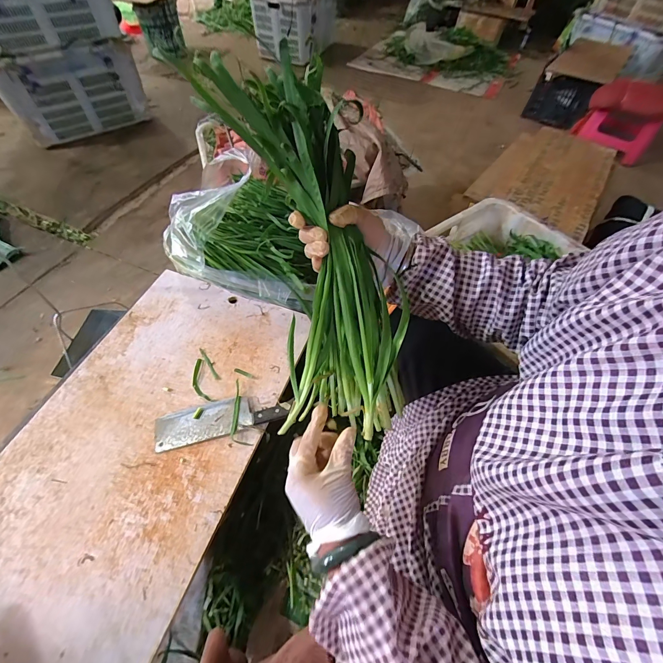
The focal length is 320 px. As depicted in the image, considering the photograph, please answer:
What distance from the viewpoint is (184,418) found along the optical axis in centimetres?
59.1

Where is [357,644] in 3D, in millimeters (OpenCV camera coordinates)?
(20, 246, 250)

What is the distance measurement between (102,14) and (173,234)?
1.39 m

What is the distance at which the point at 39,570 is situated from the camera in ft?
1.52

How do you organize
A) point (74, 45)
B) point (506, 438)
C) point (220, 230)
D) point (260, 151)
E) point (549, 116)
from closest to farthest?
point (506, 438), point (260, 151), point (220, 230), point (74, 45), point (549, 116)

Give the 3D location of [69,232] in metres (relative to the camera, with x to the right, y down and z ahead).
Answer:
(-1.051, -0.397, 1.279)

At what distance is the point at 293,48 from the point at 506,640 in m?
2.79

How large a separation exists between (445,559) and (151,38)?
295.9 centimetres

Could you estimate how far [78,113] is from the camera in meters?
1.46

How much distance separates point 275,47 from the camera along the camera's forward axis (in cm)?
203.7

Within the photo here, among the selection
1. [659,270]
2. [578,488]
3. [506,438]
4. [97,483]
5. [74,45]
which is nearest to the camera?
[578,488]

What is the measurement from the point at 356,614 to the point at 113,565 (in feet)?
1.40

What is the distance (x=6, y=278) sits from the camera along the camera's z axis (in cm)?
110.2

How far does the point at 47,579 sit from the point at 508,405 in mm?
658

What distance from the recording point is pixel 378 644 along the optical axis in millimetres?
239

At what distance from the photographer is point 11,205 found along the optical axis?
4.353ft

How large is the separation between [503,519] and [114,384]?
674 mm

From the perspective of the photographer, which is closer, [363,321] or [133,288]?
[363,321]

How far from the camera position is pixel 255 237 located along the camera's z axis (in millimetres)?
723

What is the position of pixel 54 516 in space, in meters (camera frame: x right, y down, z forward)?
(-0.435, 0.290, 0.500)

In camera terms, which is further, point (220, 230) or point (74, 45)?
point (74, 45)

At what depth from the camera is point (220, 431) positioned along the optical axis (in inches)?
22.83

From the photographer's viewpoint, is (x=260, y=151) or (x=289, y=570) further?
(x=289, y=570)
